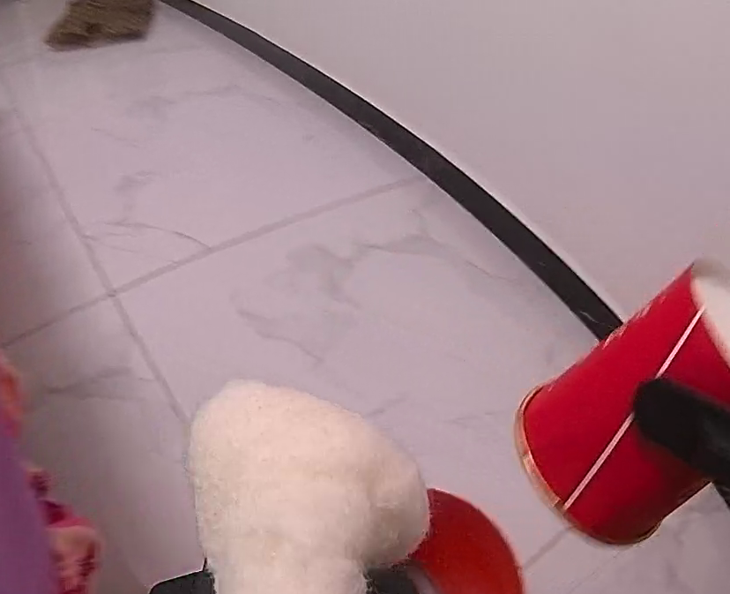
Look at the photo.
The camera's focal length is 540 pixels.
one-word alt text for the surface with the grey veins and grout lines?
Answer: Floor
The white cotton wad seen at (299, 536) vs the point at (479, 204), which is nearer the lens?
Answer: the white cotton wad seen at (299, 536)
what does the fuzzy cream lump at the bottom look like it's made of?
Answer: It looks like cotton or a similar fluffy fibre.
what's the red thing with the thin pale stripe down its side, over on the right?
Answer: a red paper-style cup
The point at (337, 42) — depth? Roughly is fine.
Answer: 139 cm
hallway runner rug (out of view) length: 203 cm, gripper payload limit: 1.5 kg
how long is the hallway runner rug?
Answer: The hallway runner rug is 203 cm long.
